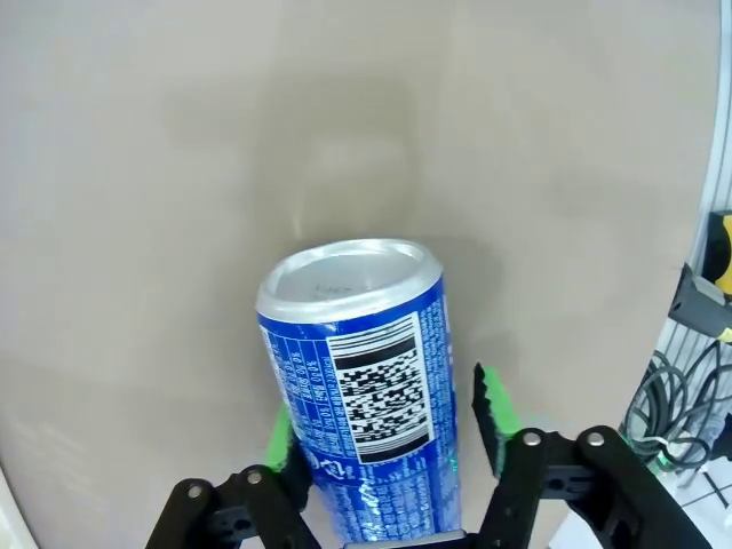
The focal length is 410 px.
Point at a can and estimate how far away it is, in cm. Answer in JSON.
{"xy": [351, 311], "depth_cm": 9.0}
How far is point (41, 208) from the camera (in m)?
0.114
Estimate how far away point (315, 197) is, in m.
0.133
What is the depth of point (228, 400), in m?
0.150
